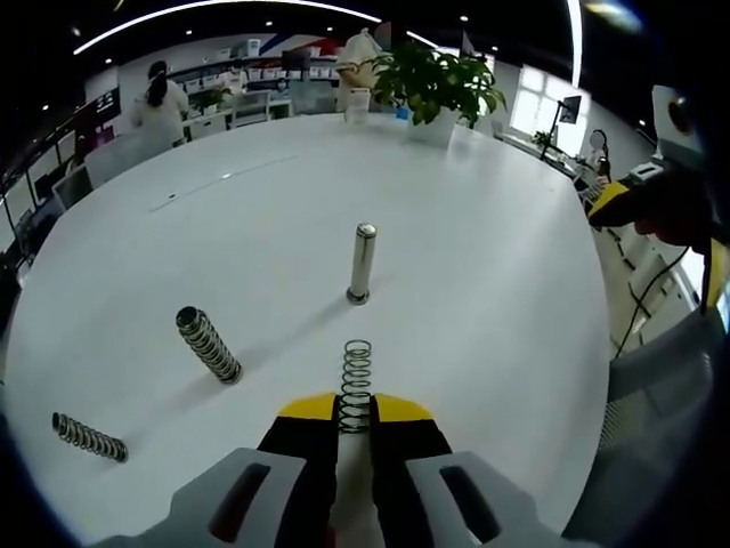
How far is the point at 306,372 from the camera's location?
0.431ft

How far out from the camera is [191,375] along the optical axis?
0.117 m

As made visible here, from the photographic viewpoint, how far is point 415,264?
0.675 ft

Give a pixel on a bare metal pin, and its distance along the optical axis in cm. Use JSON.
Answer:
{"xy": [362, 263], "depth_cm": 14.8}

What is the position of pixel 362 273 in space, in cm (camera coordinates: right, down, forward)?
(0.1, -0.7, 15.5)

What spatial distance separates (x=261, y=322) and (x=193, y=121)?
2826 millimetres

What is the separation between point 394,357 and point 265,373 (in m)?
0.078

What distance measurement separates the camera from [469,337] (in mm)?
157

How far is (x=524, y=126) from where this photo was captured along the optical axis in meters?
3.217

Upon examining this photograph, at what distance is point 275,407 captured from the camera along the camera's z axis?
114 millimetres

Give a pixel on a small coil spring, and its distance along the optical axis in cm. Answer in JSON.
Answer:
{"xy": [355, 372], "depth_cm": 13.4}

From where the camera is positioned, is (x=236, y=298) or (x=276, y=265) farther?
(x=276, y=265)

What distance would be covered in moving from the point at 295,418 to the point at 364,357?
0.069 m

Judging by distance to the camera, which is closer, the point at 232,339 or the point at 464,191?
the point at 232,339

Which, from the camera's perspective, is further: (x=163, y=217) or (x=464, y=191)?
(x=464, y=191)

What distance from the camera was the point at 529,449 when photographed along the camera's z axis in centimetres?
9.7

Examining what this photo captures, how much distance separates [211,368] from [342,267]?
125 mm

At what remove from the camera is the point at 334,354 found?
0.464 ft

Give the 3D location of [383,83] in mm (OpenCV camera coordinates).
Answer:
(70, -584, 522)
